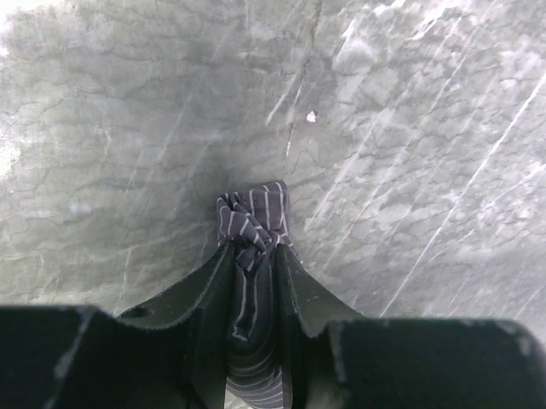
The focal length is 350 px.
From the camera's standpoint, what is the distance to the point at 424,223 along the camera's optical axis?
0.23 m

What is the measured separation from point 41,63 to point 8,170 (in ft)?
0.12

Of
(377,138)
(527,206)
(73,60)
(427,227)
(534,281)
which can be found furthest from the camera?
(534,281)

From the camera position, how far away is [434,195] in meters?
0.22

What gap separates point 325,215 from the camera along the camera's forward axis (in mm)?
190

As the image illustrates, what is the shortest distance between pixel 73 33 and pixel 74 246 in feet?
0.26

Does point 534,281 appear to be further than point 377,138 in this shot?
Yes

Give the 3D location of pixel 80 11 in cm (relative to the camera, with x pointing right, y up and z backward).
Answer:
(-6.1, 6.2, -10.9)

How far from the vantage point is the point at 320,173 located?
0.18 metres

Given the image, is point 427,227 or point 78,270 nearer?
point 78,270

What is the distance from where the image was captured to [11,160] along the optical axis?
117 mm

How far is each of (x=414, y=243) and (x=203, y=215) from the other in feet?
0.50

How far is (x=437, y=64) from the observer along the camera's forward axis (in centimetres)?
18.3

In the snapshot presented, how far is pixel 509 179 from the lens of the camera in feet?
0.84

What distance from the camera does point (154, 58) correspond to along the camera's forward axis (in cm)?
12.4

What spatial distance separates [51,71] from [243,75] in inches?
2.66

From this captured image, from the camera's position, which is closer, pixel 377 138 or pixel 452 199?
pixel 377 138

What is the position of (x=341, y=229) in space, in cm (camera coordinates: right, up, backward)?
(4.0, -1.4, -19.9)

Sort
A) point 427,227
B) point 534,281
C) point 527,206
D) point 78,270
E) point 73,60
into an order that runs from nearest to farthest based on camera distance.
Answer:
point 73,60 < point 78,270 < point 427,227 < point 527,206 < point 534,281

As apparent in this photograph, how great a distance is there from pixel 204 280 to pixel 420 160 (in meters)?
0.16

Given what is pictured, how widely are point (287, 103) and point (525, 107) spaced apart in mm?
181

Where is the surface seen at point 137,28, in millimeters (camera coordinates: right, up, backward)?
(-47, 60, -118)

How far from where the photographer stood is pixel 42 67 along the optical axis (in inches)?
4.36
